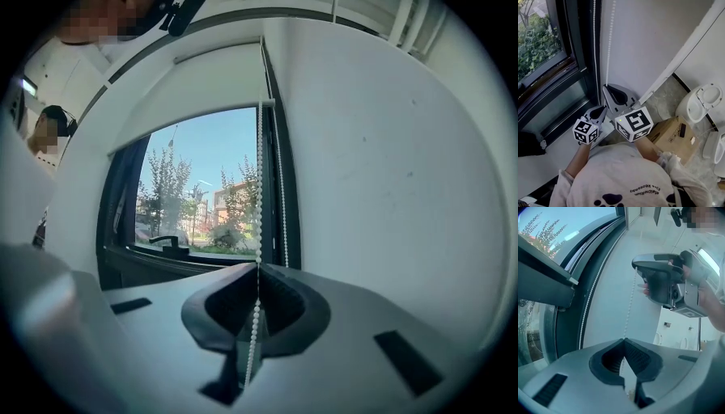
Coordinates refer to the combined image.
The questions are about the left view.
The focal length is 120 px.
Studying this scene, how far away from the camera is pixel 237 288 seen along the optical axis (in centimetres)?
7.5

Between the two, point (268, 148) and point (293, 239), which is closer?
point (293, 239)

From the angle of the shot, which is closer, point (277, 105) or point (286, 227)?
point (286, 227)

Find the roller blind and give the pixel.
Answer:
(211, 85)

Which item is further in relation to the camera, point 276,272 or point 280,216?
point 280,216

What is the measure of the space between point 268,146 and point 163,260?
0.427 m

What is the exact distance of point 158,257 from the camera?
0.282 m

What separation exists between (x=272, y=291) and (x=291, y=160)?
0.236m

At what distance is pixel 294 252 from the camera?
209 mm

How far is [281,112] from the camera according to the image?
0.903 ft

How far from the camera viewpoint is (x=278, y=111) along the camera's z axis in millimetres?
276

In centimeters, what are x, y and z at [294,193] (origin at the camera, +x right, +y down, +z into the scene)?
(6.9, -2.3, 23.0)

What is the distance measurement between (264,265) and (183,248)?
15.45 inches

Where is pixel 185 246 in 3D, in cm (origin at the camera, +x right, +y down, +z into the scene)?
(-25.0, 13.8, 36.7)

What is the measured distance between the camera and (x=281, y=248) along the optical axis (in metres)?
0.251

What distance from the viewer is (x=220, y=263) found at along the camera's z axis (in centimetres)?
31.4

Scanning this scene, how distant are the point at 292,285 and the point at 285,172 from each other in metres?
0.213

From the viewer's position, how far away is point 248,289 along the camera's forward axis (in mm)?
87
